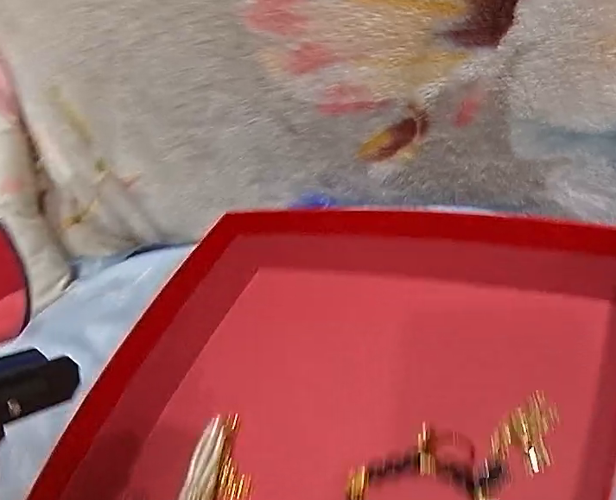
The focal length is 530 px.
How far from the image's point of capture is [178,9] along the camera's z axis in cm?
30.6

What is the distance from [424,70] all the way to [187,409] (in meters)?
0.217

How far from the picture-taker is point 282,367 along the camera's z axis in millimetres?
283

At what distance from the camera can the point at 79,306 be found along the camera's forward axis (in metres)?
0.435

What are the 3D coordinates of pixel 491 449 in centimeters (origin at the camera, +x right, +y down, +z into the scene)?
(7.5, 8.1, 20.0)

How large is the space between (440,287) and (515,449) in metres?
0.108

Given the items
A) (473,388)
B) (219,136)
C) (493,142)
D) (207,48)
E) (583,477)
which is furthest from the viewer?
(219,136)

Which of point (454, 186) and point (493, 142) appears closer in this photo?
point (493, 142)

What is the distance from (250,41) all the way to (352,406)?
0.698ft

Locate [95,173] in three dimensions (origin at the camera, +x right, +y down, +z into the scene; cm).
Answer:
(-20.2, -8.1, 47.9)

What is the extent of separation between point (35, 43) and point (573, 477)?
492 millimetres

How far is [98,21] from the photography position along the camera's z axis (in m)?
0.343

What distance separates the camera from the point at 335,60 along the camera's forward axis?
0.911ft

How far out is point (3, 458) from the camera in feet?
1.087

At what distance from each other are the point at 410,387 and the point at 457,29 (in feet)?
0.559

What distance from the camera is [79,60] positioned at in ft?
1.248

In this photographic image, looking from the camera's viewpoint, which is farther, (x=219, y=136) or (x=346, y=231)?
(x=219, y=136)

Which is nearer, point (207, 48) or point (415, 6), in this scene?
point (415, 6)

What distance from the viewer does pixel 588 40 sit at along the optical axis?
0.196 meters

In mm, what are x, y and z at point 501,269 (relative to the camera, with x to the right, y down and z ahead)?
(97, 8, 258)

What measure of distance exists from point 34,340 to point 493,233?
0.363 metres

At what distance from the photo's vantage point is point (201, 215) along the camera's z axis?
0.438m

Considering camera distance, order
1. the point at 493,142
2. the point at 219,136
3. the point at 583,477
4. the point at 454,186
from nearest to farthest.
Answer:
1. the point at 583,477
2. the point at 493,142
3. the point at 454,186
4. the point at 219,136
